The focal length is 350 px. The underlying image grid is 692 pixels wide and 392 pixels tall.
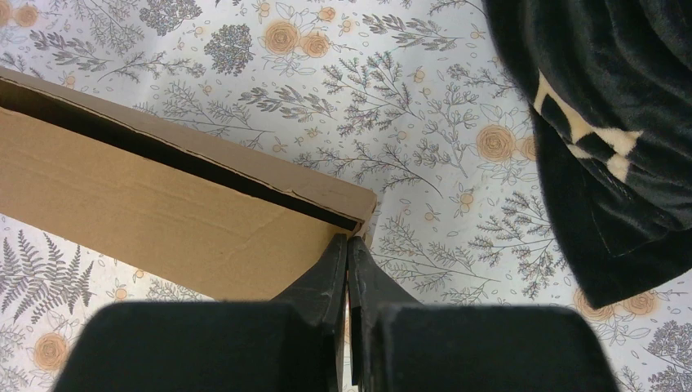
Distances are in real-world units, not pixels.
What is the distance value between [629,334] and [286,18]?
19.05 inches

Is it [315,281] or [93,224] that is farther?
[93,224]

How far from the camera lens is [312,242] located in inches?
7.30

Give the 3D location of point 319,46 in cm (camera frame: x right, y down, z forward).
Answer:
(-3.3, -17.1, 39.2)

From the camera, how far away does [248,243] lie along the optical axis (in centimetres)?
18.8

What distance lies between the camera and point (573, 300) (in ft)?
1.130

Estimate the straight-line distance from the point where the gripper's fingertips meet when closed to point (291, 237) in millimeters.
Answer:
47

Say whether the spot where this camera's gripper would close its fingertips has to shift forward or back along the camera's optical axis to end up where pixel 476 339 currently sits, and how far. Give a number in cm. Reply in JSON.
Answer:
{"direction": "back", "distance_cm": 11.8}

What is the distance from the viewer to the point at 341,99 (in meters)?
0.384

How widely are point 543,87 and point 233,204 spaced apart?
1.013ft

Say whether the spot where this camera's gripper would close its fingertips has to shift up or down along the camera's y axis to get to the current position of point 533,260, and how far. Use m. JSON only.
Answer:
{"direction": "down", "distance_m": 0.042}

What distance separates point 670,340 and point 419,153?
0.299 meters

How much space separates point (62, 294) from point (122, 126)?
0.288m

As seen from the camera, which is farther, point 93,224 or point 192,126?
point 192,126

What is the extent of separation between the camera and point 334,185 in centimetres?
20.3

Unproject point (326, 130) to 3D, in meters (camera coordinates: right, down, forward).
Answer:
(-0.025, -0.075, 0.382)

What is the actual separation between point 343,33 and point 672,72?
0.292m

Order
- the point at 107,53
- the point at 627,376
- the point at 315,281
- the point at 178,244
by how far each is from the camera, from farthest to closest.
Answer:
the point at 107,53
the point at 627,376
the point at 178,244
the point at 315,281

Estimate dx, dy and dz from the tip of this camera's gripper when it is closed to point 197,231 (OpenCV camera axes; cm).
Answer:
(-8.2, -0.1, 4.2)

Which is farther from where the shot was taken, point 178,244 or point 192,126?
point 192,126

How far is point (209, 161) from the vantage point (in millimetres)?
193

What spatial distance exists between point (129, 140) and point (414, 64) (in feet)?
0.938

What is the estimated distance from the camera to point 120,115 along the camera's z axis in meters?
0.212

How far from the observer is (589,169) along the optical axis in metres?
0.337

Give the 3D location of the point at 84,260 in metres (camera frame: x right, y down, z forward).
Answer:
(-0.294, 0.068, 0.388)

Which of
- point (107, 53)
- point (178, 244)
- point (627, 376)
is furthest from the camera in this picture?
point (107, 53)

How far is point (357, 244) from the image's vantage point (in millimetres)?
127
